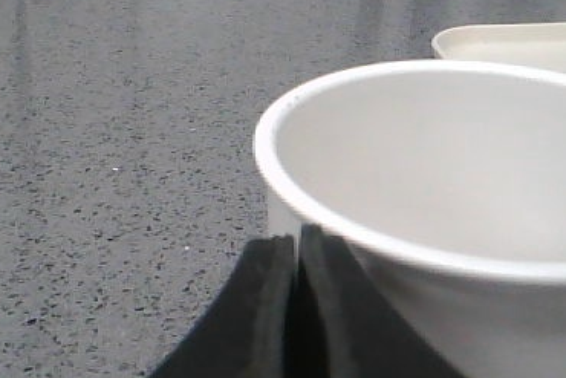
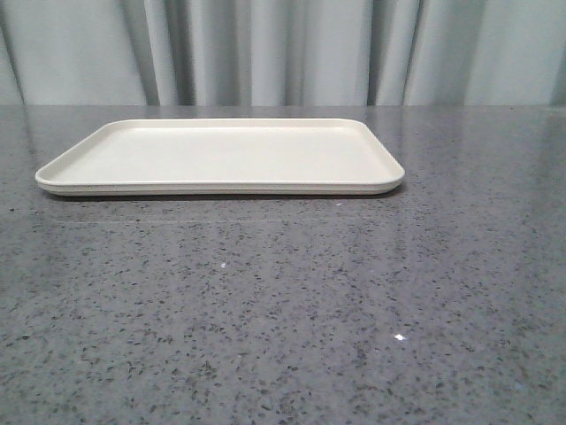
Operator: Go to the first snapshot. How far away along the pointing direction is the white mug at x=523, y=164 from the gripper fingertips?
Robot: 8.0 centimetres.
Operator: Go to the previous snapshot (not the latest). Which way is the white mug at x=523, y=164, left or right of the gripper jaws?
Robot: Right.
